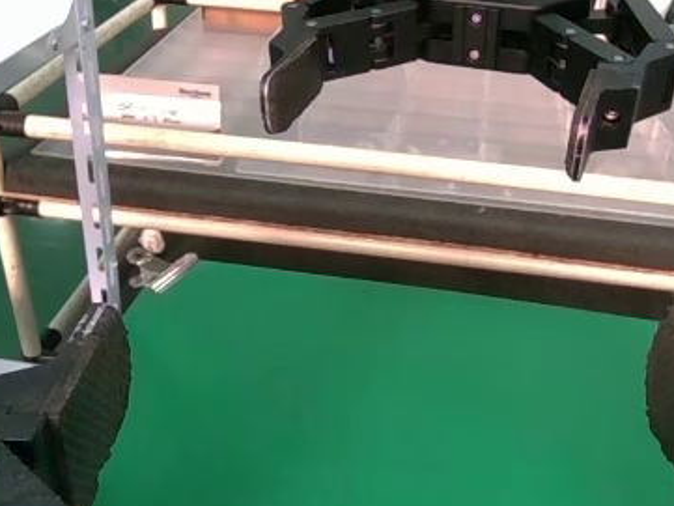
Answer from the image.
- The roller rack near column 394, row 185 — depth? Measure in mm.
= 1067
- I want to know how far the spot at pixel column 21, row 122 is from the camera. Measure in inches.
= 42.3
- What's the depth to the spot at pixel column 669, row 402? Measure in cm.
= 14.8
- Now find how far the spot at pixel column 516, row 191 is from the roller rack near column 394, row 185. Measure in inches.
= 6.2
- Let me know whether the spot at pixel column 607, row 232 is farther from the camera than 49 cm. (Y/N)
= Y.
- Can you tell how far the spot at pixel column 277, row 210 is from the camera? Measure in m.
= 1.090
